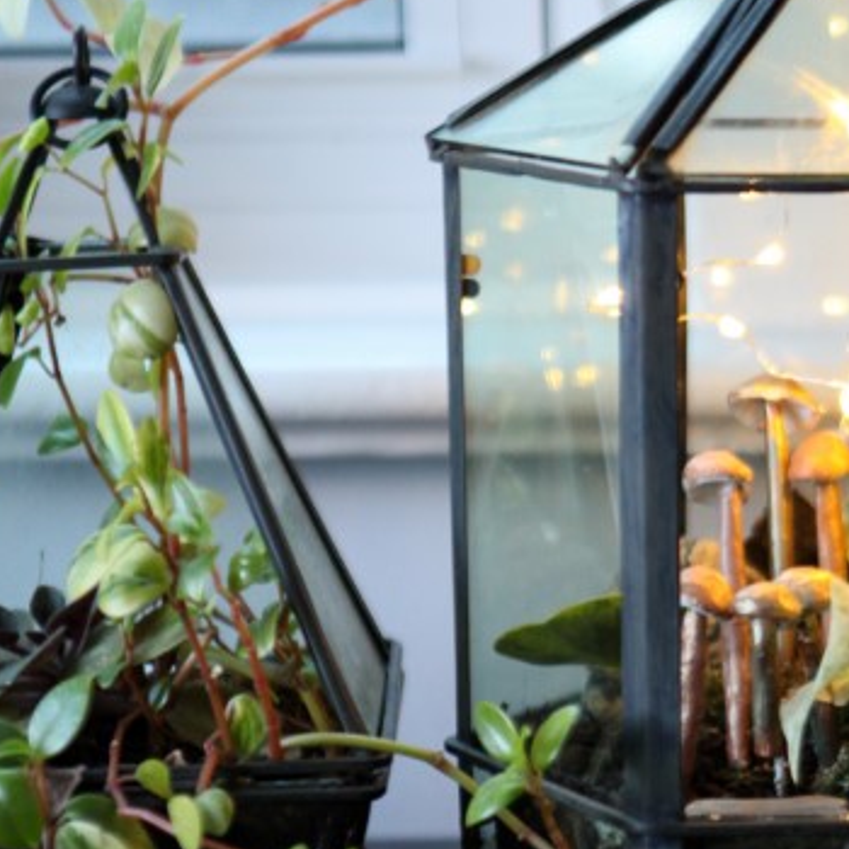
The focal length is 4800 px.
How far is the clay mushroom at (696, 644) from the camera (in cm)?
120.2
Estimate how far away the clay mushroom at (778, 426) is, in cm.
124.8
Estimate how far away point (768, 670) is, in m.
1.227
